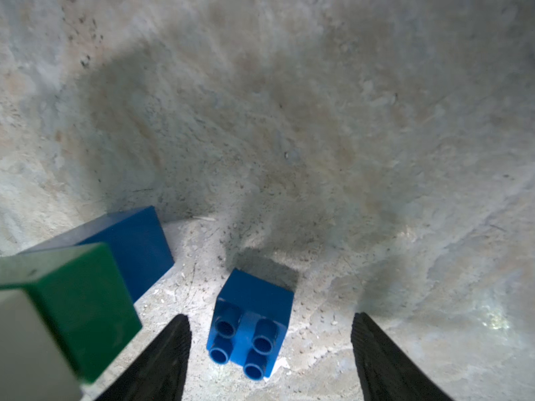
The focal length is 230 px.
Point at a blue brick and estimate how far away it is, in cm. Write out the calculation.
Pixel: (253, 306)
Opposite edges: (214, 313), (283, 339)
Size in pixels = sqrt((283 - 214)**2 + (339 - 313)**2) = 74 px
Real size ~ 3.1 cm
Depth = focal length * real size / size in pixels = 230 * 3.1 / 74 = 9.6 cm
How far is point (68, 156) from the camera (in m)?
0.114
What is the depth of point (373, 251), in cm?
9.3
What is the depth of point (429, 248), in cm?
8.7
